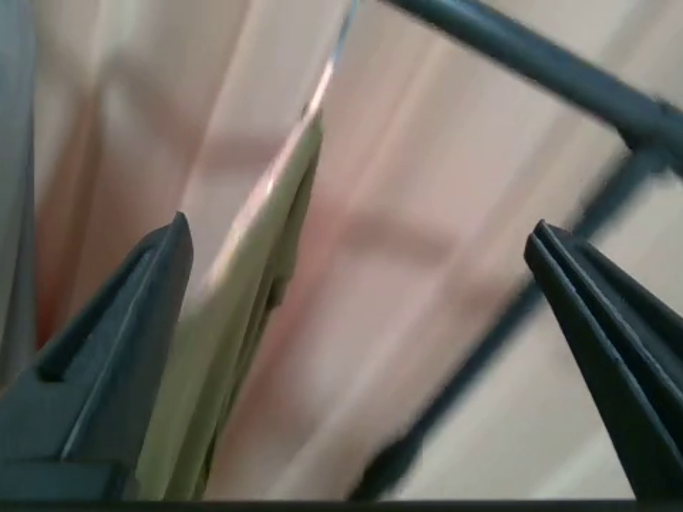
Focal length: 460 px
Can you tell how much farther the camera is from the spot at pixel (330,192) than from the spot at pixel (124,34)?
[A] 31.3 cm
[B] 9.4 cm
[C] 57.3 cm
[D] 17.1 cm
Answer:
[B]
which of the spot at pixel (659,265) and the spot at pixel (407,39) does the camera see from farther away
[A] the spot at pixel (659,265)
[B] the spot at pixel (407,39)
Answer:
[A]
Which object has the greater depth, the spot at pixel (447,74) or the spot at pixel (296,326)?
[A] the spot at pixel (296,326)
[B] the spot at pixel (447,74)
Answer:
[A]
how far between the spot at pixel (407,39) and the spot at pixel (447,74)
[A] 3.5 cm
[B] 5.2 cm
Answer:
[B]
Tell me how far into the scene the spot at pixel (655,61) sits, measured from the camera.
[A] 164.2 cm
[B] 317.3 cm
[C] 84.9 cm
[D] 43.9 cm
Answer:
[D]
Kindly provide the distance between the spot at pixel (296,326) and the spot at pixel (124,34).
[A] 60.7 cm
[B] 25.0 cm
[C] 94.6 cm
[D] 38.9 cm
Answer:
[D]
